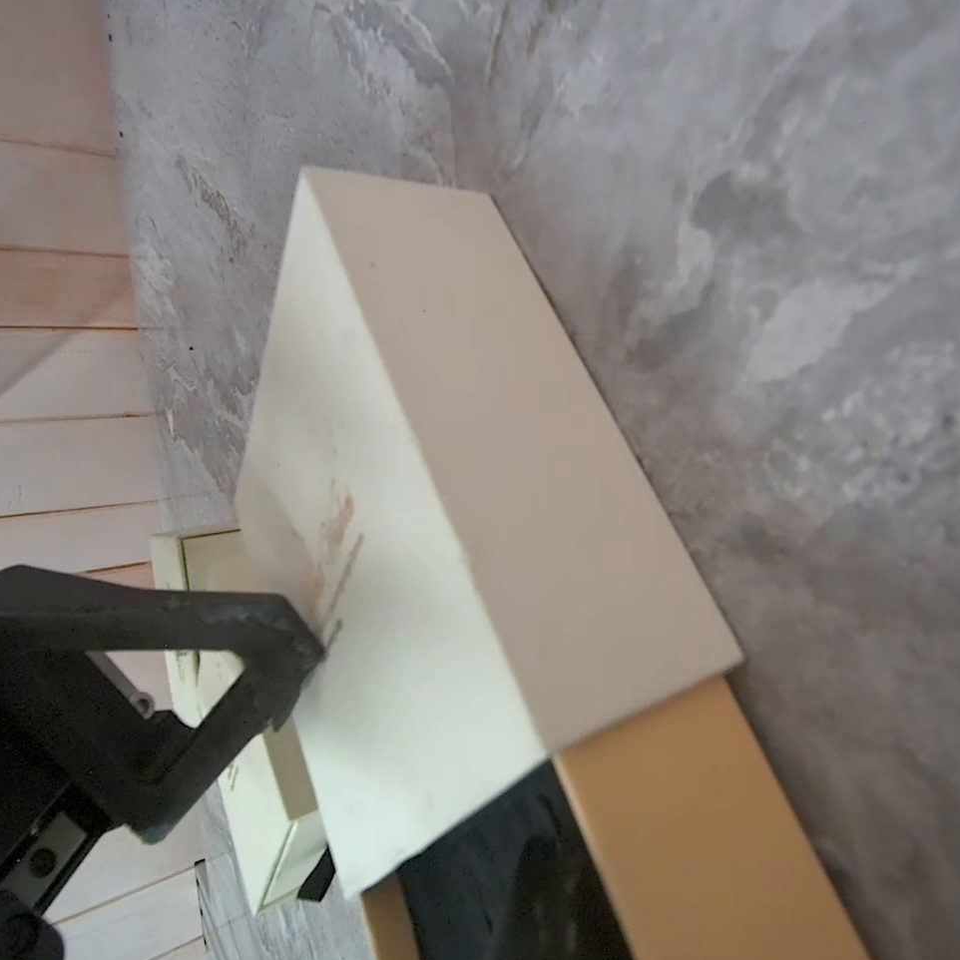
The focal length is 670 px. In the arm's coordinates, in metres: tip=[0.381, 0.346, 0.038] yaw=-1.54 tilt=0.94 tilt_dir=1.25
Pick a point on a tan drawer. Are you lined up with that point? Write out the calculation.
Tan drawer: pixel (681, 887)
Spot straight below the gripper: (677, 812)
Gap right in the image: about 0.022 m
Gap up in the image: about 0.013 m (as if seen from straight overhead; perspective puts the point's pixel below the landing spot)
Image right, in the arm's axes = (cos(yaw), sin(yaw)) = (cos(-1.54), sin(-1.54)) = (0.031, -1.000)
Image up, in the arm's axes = (-sin(yaw), cos(yaw)) = (1.000, 0.031)
Move = gap right * image right + gap up * image up = 0.022 * (0.031, -1.000) + 0.013 * (1.000, 0.031) = (0.014, -0.022) m
Target = tip + move = (0.381, 0.346) + (0.014, -0.022) = (0.395, 0.324) m
Distance to move = sqrt(0.014^2 + (-0.022)^2) = 0.026 m
Lined up (within 0.02 m)? 0.026 >= 0.02, so no
